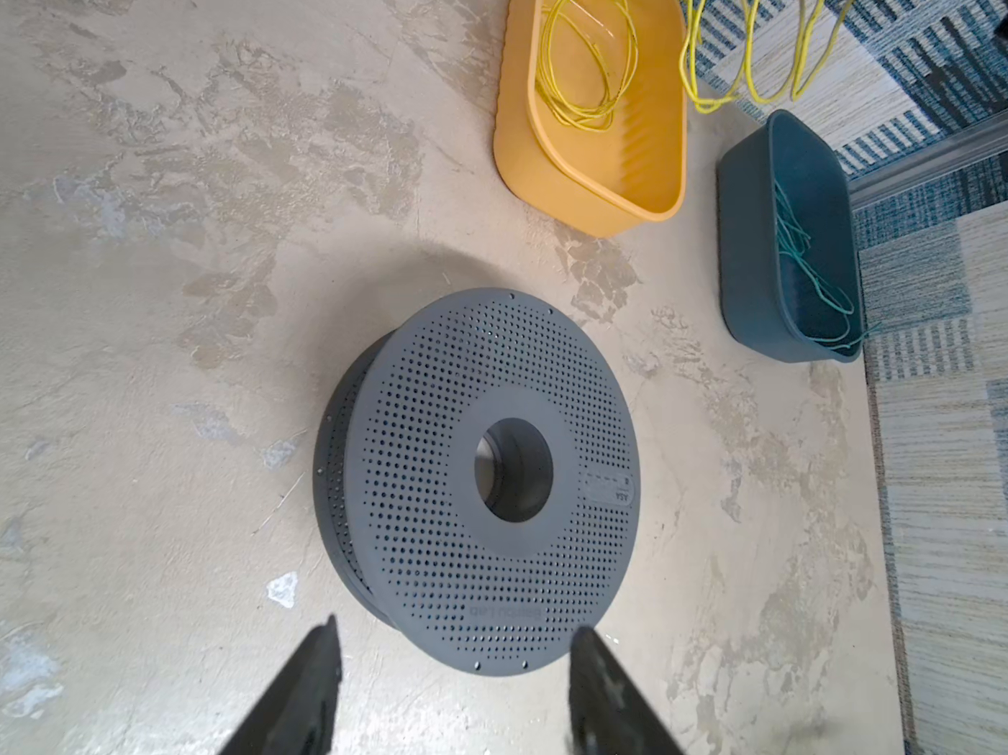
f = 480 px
Ignoring left and right, is the grey spool at (x=479, y=549) up or down from the yellow plastic tub at (x=623, y=159) in the picture?
Answer: Down.
With the gripper fingers opening to 14 cm, is the grey spool at (x=479, y=549) too wide to fit between them?
Answer: Yes.
What is the depth of the grey spool at (x=479, y=549) relative to the yellow plastic tub at (x=623, y=159), as seen from the camera: farther or closer?
Answer: Closer.
